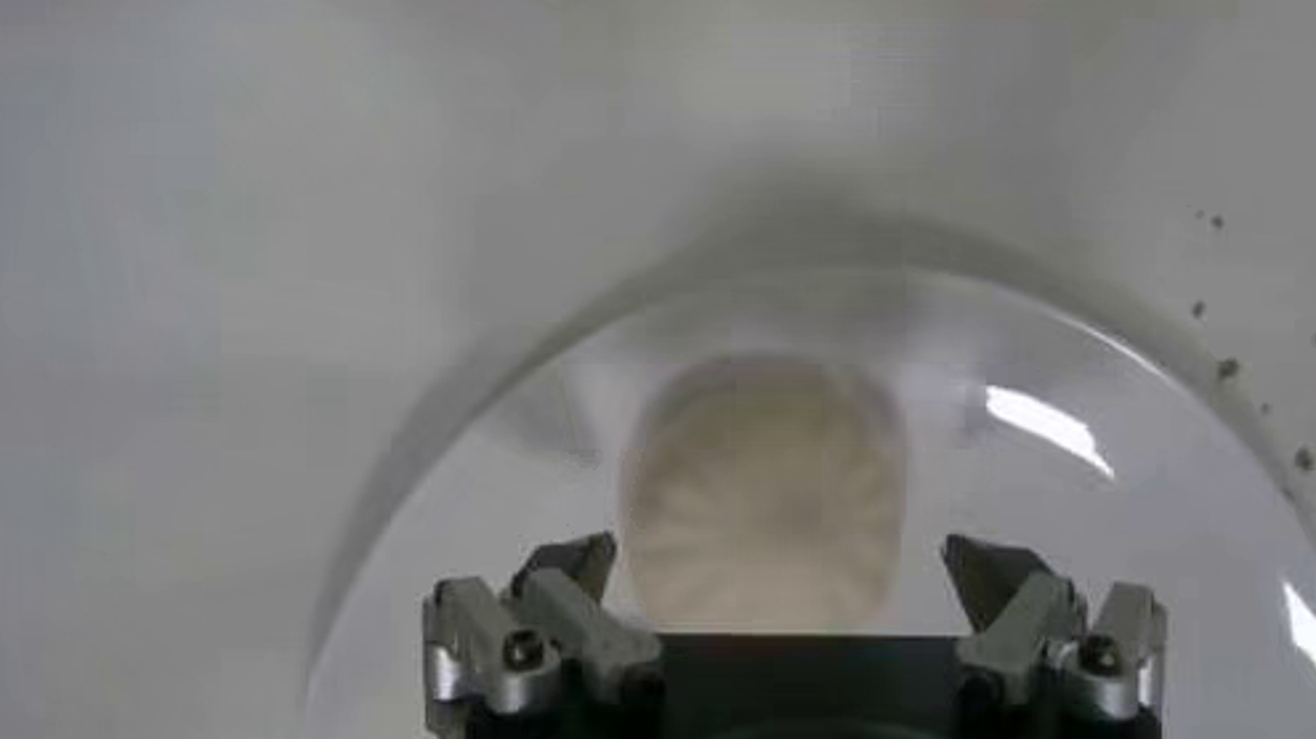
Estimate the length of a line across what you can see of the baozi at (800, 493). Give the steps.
True size ≈ 8.6 cm
Edges: (620, 493), (902, 493)
Apparent size = 902 − 620 = 282 px
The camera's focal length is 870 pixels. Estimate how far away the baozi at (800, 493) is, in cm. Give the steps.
Depth = focal length × true size ÷ apparent size = 870 × 8.6 ÷ 282 = 26.5 cm
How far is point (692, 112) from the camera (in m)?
0.281
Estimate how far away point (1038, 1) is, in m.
0.294
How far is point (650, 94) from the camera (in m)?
0.280
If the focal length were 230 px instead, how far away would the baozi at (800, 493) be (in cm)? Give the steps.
Depth = focal length × true size ÷ apparent size = 230 × 8.6 ÷ 282 = 7.0 cm
